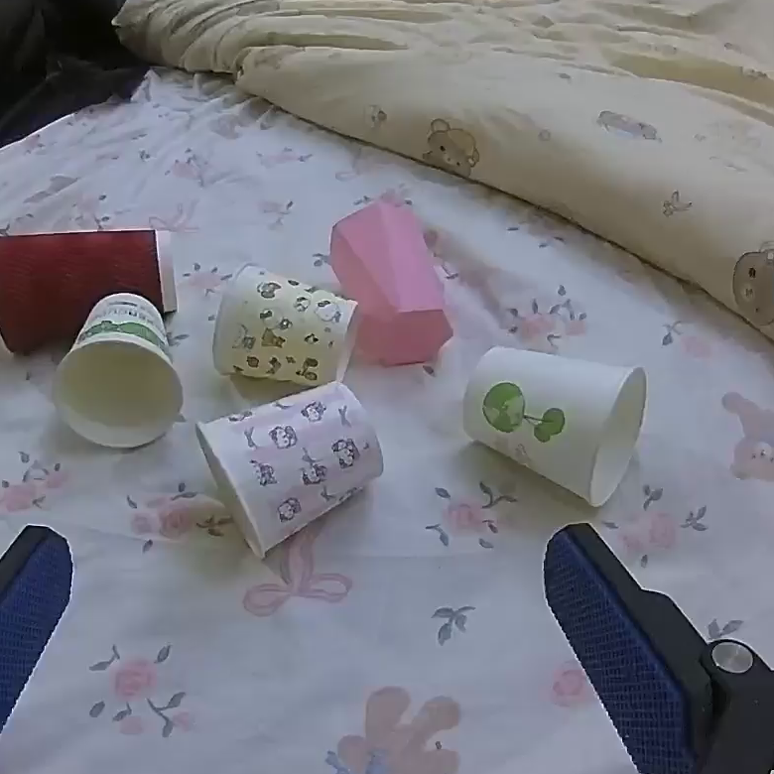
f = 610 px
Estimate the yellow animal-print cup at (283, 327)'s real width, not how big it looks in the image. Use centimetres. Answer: 7.8 centimetres or so.
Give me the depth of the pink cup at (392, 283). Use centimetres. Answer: The depth is 35.8 centimetres.
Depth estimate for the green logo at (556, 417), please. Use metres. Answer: Looks like 0.261 metres.
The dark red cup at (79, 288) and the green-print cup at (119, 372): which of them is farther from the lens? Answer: I'd go with the dark red cup.
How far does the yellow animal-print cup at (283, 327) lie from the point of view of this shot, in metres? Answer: Roughly 0.331 metres from the viewpoint.
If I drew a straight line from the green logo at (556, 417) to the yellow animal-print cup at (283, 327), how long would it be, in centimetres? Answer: 15.1 centimetres
